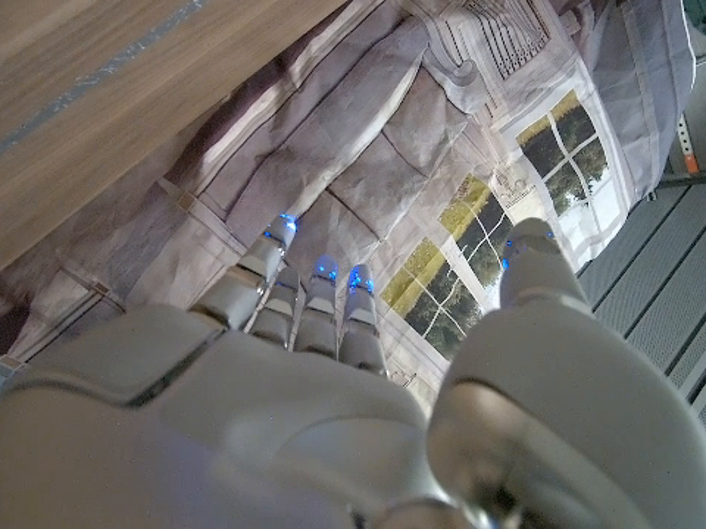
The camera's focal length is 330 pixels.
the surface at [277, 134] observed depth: 630mm
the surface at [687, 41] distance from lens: 795mm
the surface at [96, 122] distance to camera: 353mm
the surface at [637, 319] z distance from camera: 1456mm
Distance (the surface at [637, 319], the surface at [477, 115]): 1306mm
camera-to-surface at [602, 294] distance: 1617mm
